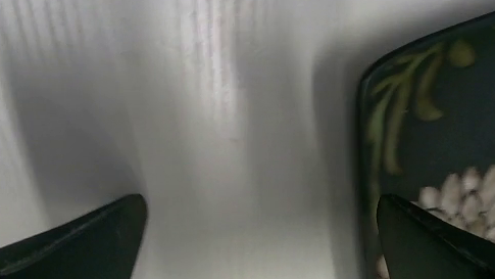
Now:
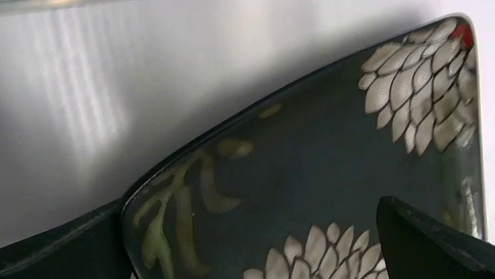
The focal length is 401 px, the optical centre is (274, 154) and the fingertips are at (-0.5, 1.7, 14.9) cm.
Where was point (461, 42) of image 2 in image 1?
out of view
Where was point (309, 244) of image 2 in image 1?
[487, 182]
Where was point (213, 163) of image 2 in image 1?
[439, 64]
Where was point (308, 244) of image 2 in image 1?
[486, 181]
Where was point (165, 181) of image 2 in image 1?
[404, 64]
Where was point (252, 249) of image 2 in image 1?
[437, 168]
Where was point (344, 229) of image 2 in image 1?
out of view
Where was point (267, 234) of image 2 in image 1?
[455, 157]
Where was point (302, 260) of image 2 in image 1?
[477, 195]
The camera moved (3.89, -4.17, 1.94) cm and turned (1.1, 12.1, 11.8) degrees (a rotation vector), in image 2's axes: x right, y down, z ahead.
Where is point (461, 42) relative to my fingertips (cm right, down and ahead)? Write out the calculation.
Same point in image 1: out of view, so can't triangulate
Estimated depth ≈ 19.5 cm
Right of the camera = (x - centre x) · depth / focal length = (461 - 274) · 19.5 / 401 = 9.1 cm
Down from the camera = (y - centre y) · depth / focal length = (42 - 154) · 19.5 / 401 = -5.4 cm
Offset = (right, down, depth) - fingertips = (9.1, -5.4, 19.5) - (-0.5, 1.7, 14.9) = (9.6, -7.1, 4.6) cm
Between the fingers? no
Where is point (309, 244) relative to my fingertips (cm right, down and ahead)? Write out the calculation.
Same point in image 1: (487, 182)
Lens distortion: small
Without the rotation = (487, 182) rotated by (-1.1, -12.1, -11.8) degrees = (390, 155)
Parallax in y = 155 - 244 = -89 px
Pixels from centre = 155 - 154 = 1 px
Depth = (focal length · move down - pixels from centre · move ahead) / parallax = (401 · (-4.17) - 1 · 1.94) / (-89) = (-1672.17 - 1.94) / (-89) = -1674.11 / (-89) = 18.8 cm
Right of the camera = (x - centre x) · depth / focal length = (309 - 274) · 18.8 / 401 = 1.6 cm
Down from the camera = (y - centre y) · depth / focal length = (244 - 154) · 18.8 / 401 = 4.2 cm
Offset = (right, down, depth) - fingertips = (1.6, 4.2, 18.8) - (-0.5, 1.7, 14.9) = (2.1, 2.5, 3.9) cm
Between the fingers? no
